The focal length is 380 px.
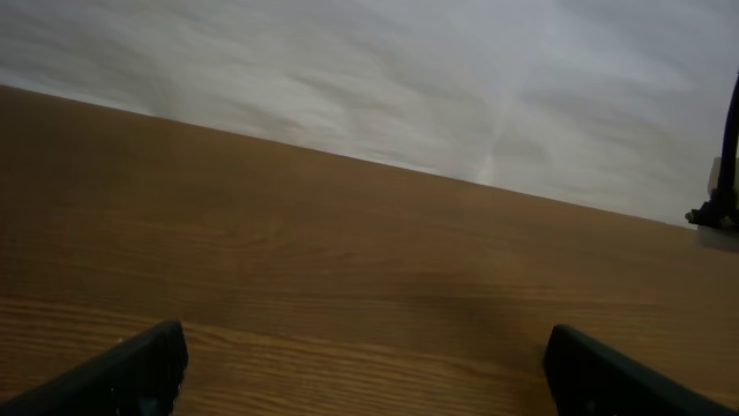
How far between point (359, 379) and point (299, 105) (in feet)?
1.442

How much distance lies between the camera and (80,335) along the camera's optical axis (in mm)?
258

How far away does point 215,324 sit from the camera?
0.292 metres

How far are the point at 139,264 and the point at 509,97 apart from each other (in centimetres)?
55.3

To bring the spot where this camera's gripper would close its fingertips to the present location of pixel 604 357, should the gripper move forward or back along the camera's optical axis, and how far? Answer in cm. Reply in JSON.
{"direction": "back", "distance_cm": 2.3}

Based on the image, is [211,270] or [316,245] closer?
[211,270]

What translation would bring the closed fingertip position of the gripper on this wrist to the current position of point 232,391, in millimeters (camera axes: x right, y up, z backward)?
(-87, -87, -154)

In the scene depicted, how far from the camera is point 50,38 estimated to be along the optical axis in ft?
1.754

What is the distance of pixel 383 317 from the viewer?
1.118 ft

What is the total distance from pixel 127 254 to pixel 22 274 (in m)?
0.071

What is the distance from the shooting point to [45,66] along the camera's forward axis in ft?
1.818

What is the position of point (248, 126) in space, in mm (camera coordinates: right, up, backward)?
(-183, 135, -610)

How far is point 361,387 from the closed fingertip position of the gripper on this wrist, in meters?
0.202

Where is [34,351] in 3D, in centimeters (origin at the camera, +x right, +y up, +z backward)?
(-21.2, -9.3, -24.1)

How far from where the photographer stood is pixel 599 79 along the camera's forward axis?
577 millimetres

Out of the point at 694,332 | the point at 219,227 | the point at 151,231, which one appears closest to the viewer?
the point at 151,231

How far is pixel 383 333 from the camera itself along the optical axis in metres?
0.324

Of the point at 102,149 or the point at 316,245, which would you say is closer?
the point at 316,245

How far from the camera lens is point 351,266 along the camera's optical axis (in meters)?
0.392

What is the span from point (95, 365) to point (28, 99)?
66.8cm

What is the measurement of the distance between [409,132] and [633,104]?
36.3 centimetres

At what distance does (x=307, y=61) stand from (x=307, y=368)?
443 mm

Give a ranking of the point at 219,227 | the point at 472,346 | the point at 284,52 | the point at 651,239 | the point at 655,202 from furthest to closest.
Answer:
the point at 655,202
the point at 651,239
the point at 284,52
the point at 219,227
the point at 472,346

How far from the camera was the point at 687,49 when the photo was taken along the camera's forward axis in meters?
0.558

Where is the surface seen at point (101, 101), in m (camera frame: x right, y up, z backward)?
(-0.408, 0.169, -0.582)

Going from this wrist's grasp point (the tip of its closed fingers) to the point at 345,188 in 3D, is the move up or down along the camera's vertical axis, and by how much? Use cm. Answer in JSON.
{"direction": "up", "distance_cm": 6.4}

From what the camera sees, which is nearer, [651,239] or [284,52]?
[284,52]
